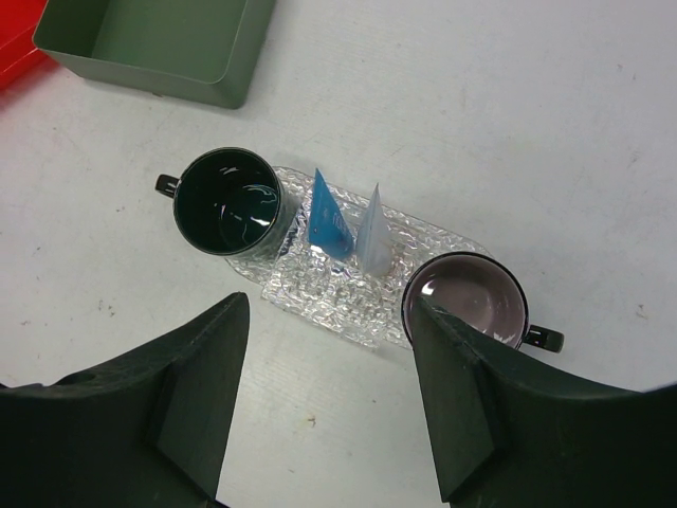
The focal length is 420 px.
### Pixel 483,325 further away than pixel 154,128? Return JSON.
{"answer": false}

### Pixel 23,225 further away than pixel 163,383? Return JSON.
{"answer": true}

### Can you tell how far pixel 23,182 is from the camera, in mm? Return JSON.
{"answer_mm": 454}

### How far back from the lens is pixel 29,296, in mm? Return JSON.
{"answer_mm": 437}

